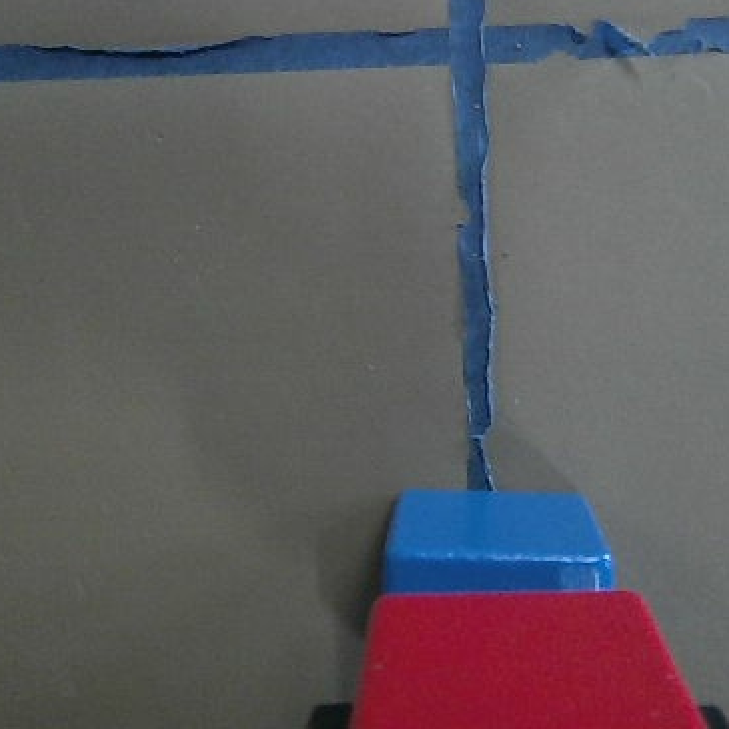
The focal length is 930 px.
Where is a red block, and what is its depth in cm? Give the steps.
Location: (476, 660)
Edge pixels: (366, 660), (672, 660)
Size in the image = 672 − 366 = 306 px
Real size ≈ 4.9 cm
Distance from the camera = focal length × real size / size in the image = 930 × 4.9 / 306 = 14.9 cm
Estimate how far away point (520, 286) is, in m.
0.249
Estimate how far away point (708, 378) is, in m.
0.250
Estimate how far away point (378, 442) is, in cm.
25.0
